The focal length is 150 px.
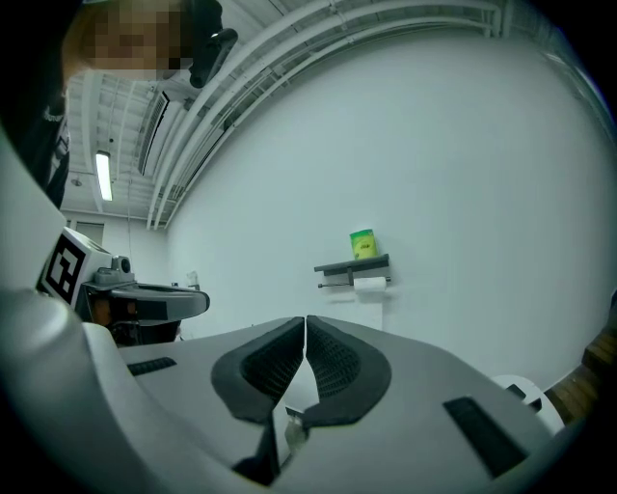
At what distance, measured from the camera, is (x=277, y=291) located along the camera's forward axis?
31.78 inches

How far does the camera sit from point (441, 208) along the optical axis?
424mm

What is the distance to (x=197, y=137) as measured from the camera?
1066 mm

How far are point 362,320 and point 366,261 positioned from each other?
0.905 ft

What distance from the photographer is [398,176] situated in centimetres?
50.9

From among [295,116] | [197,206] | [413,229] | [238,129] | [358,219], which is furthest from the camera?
[197,206]

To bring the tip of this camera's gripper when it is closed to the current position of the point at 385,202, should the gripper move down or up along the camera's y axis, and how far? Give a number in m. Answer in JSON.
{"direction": "up", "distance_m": 0.224}

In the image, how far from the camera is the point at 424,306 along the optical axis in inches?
17.24

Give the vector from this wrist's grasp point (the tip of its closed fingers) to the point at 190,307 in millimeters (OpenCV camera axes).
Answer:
(-120, 16, 20)

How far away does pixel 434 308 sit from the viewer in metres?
0.417

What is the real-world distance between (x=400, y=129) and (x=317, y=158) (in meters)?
0.435

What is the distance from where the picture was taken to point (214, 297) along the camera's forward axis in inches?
47.92

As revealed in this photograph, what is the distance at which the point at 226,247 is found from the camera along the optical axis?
1.116 meters

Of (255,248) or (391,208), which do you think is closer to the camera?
(391,208)

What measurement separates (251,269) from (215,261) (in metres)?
0.551

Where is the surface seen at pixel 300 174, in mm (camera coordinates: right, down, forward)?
(-37, -390, 764)

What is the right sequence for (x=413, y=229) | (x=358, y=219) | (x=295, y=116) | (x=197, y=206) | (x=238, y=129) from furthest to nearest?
(x=197, y=206) > (x=238, y=129) > (x=295, y=116) > (x=358, y=219) > (x=413, y=229)

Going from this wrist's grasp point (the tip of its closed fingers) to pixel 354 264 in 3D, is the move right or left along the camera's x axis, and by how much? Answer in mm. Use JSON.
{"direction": "right", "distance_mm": 177}

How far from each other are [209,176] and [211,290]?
1.297 meters

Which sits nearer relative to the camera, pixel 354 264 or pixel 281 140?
pixel 354 264

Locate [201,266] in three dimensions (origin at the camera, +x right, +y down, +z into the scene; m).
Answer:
(-1.156, 0.251, 1.390)

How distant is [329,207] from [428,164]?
1.551 ft

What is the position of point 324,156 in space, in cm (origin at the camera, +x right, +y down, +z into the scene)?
(9.1, -45.7, 69.2)

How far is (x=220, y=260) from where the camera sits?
3.811 ft

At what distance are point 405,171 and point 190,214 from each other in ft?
7.760

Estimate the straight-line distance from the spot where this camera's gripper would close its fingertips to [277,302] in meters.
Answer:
0.772
